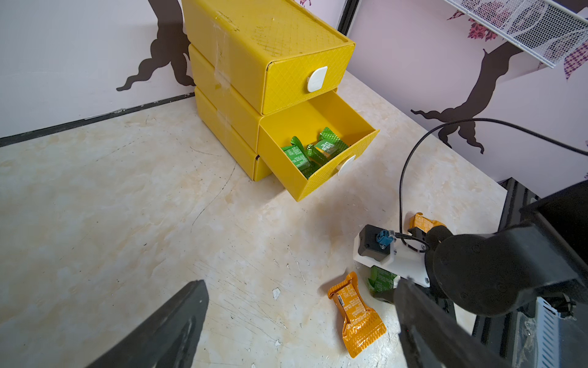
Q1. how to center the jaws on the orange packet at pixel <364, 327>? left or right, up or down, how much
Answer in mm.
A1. Right 97 mm, then down 223 mm.

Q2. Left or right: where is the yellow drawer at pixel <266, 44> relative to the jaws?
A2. Left.

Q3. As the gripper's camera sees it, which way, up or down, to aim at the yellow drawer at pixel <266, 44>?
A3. Up.

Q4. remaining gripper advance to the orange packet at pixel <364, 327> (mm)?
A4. Approximately 107 mm.

